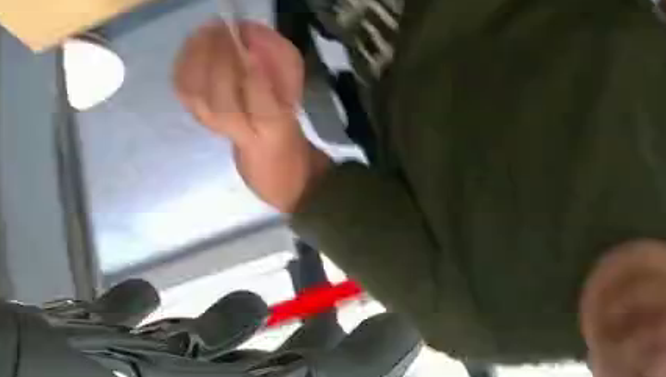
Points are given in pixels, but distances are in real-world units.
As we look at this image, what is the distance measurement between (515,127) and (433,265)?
157mm

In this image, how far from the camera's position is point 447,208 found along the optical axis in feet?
2.319

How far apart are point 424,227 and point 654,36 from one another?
274mm

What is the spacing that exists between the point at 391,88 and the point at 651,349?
365 mm

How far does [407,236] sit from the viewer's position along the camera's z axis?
2.330 feet

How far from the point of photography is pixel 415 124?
29.05 inches

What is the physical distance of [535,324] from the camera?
669 millimetres

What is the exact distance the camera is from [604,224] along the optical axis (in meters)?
0.637

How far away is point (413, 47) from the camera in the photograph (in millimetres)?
752

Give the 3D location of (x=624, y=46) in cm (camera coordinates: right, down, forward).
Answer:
(26.3, -13.1, 66.0)

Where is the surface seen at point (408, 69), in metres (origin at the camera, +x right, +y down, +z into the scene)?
(0.080, -0.130, 0.756)

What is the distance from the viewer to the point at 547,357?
2.234 feet

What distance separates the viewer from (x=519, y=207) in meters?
0.672

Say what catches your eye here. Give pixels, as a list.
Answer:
- card [230, 25]
